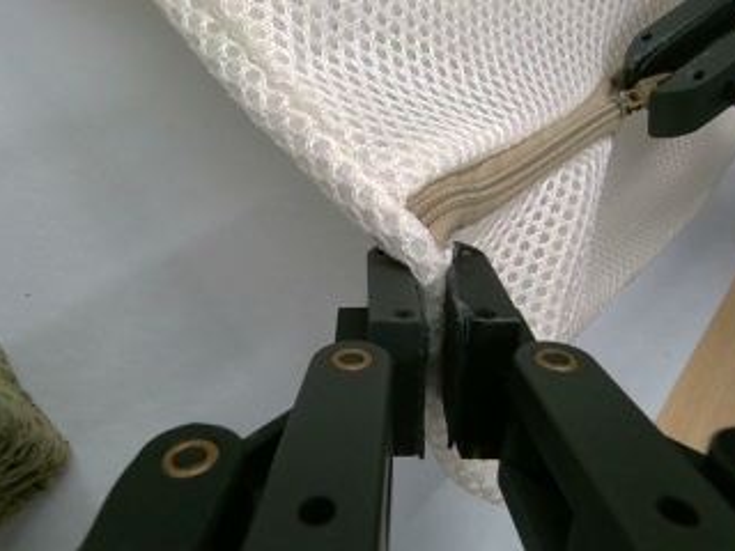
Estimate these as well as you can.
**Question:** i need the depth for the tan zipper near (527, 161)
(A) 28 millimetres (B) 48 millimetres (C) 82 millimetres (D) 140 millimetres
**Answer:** D

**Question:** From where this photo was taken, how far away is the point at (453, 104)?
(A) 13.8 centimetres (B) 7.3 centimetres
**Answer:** A

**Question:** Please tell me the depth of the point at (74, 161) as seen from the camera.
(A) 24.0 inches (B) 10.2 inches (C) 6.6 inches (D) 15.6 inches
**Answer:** C

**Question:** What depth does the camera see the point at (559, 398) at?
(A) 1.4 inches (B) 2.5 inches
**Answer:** B

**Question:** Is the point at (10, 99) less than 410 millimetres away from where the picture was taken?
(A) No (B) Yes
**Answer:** B

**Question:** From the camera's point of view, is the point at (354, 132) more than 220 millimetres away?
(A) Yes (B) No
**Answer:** B

